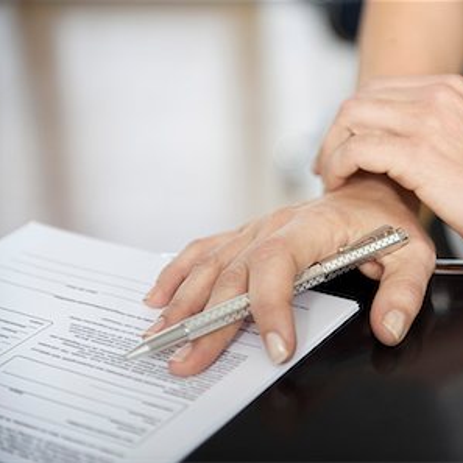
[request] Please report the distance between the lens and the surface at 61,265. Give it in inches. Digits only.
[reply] 28.8
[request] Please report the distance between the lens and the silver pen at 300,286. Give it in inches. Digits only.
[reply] 27.5
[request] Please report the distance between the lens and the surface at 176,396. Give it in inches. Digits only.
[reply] 25.0
